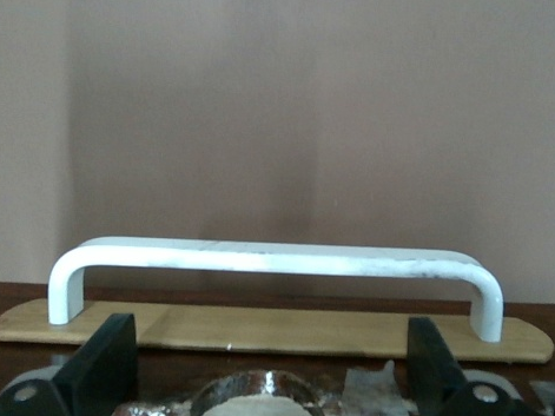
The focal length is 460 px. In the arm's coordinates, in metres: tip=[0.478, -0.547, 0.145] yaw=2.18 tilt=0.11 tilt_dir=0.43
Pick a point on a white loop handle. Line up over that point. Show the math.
White loop handle: at (105, 251)
Spot straight below the gripper: (290, 216)
Offset right in the picture ≈ -0.072 m
Offset up in the picture ≈ 0.023 m (measured in the arm's xy plane; from this camera angle, the point appears below the landing spot)
Picture right, in the arm's axes = (cos(yaw), sin(yaw)) = (cos(2.18), sin(2.18)) = (-0.572, 0.820)
Picture up, in the arm's axes = (-sin(yaw), cos(yaw)) = (-0.820, -0.572)
Move = offset right × picture right + offset up × picture up = -0.072 × (-0.572, 0.820) + 0.023 × (-0.820, -0.572) = (0.022, -0.072) m
Goal = tip + move = (0.478, -0.547) + (0.022, -0.072) = (0.500, -0.619) m
Length of the move = √(0.022² + (-0.072)²) = 0.075 m
Lined up before the move (within 0.02 m)? 0.075 ≥ 0.02, so no
